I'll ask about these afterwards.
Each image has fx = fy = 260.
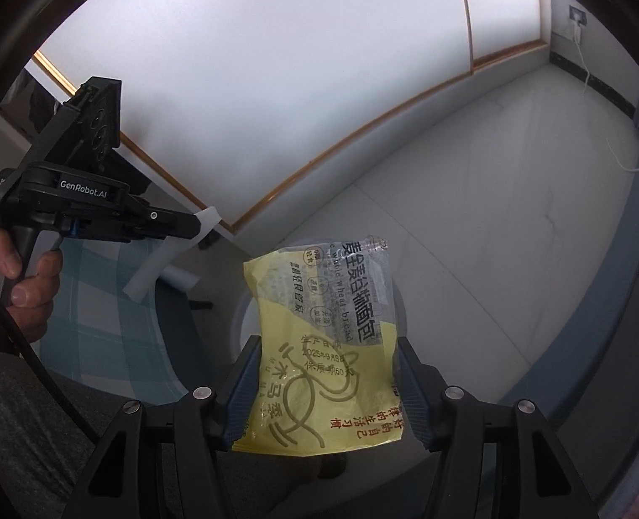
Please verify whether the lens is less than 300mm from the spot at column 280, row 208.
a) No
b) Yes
a
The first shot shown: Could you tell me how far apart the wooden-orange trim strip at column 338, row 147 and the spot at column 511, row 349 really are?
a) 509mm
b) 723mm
a
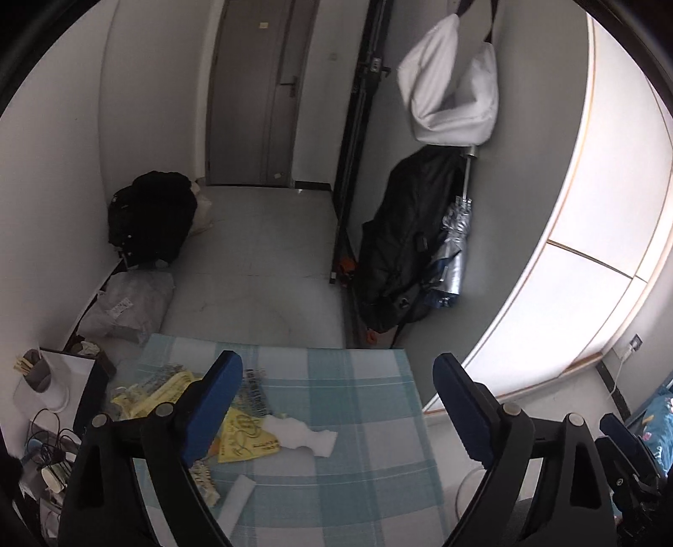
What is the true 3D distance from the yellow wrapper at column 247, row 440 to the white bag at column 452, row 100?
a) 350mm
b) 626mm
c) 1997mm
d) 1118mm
b
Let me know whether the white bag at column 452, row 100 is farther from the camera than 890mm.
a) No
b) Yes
a
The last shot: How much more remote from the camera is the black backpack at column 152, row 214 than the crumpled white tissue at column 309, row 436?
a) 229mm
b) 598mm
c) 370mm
b
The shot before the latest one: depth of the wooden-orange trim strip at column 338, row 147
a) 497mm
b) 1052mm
a
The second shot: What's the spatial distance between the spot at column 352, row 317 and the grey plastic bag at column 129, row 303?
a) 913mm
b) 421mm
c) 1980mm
a
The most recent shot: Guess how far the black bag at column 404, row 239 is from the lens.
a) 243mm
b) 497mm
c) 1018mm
b
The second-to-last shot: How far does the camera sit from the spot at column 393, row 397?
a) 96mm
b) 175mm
a
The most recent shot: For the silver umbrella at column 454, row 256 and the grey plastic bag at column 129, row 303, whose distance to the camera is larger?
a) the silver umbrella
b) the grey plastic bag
b
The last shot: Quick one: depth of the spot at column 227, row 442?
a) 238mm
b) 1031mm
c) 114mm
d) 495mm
a
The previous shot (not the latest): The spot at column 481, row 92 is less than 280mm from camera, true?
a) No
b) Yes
a
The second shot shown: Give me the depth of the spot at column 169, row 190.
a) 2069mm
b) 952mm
b
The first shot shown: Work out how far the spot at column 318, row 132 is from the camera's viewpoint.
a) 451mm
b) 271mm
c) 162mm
a
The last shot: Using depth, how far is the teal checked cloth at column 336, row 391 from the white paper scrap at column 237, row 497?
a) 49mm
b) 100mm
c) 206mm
c
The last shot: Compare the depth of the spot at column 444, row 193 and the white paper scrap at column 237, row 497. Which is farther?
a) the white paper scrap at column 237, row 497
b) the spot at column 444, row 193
b
